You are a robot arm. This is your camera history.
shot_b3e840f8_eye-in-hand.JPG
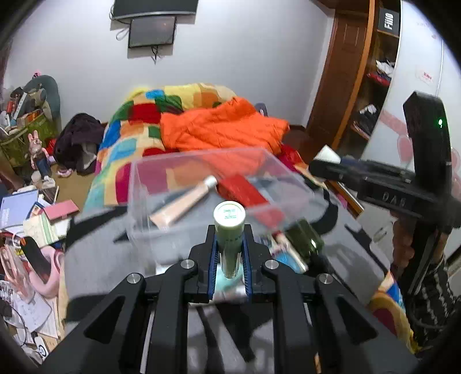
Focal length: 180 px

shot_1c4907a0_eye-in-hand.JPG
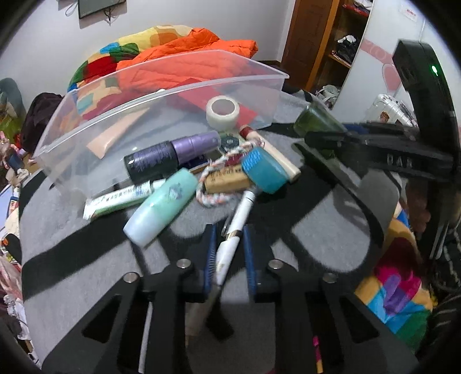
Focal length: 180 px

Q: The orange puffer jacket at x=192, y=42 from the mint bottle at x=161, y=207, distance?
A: 0.654 m
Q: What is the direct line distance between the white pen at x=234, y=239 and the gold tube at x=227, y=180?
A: 0.049 m
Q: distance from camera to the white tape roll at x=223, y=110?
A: 0.163 m
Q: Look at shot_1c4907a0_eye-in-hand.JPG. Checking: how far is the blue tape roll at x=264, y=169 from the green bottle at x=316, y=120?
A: 0.084 m
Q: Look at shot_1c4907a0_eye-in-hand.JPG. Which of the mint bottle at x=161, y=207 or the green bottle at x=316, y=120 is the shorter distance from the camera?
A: the mint bottle
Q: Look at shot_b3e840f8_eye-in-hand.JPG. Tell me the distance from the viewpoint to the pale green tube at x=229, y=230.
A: 0.086 m
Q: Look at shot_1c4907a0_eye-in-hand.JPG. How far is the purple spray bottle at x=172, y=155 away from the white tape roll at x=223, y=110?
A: 0.068 m
